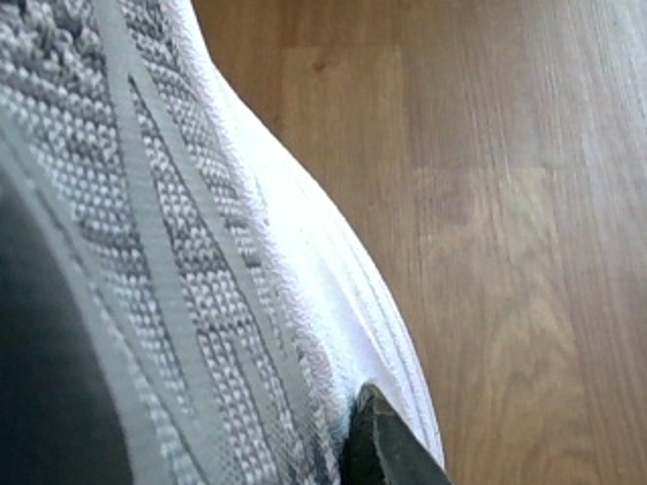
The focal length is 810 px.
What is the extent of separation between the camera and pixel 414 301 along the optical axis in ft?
1.959

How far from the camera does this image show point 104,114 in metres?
0.069

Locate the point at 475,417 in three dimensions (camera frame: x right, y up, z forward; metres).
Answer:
(0.101, -0.117, 0.558)

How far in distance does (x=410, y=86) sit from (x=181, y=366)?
64.5 cm

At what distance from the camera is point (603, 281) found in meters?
0.607

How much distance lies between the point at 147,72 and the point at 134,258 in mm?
21

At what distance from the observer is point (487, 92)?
2.254ft

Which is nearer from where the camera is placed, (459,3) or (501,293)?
(501,293)

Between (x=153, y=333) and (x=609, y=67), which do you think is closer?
(x=153, y=333)

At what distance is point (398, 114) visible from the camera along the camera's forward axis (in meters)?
0.677

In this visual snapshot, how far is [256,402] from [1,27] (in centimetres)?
3.9

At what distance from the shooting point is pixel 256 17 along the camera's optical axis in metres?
0.727

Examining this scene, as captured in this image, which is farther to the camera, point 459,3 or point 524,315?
point 459,3

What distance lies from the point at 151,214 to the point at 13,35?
1.9 centimetres

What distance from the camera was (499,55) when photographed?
0.707 meters

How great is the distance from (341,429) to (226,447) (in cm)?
2.3

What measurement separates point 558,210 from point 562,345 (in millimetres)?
110

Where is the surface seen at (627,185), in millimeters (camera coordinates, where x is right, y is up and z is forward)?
(231, 44, 646)

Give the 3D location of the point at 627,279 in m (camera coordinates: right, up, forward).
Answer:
(0.217, -0.026, 0.608)

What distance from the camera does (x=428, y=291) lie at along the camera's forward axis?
1.971 ft

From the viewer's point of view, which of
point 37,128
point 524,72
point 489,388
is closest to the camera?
point 37,128

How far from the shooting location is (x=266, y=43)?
713 mm

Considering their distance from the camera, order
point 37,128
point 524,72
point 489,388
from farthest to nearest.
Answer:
point 524,72, point 489,388, point 37,128
